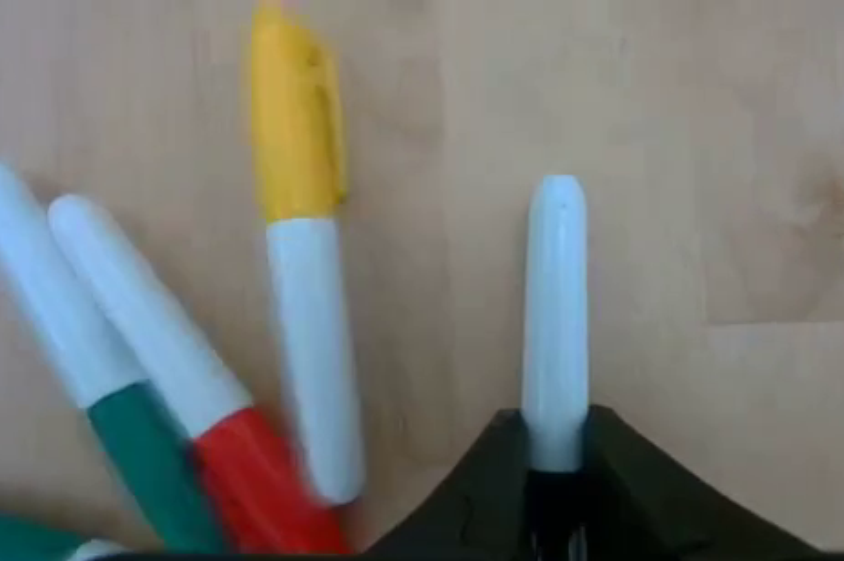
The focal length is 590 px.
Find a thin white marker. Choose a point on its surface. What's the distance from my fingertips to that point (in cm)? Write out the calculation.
Where the fingertips would meet: at (544, 429), depth: about 10.9 cm
Thin white marker: at (553, 319), depth: about 9.8 cm
Ahead = object depth - fingertip depth = 9.8 - 10.9 = -1.1 cm
Right of the fingertips: about 0.0 cm
Down from the fingertips: about -2.0 cm
Distance = sqrt(ahead^2 + right^2 + down^2) = sqrt((-1.1)^2 + 0.0^2 + (-2.0)^2) = 2.3 cm
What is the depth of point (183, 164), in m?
0.101
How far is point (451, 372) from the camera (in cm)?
10.4
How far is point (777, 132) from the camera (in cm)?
10.5
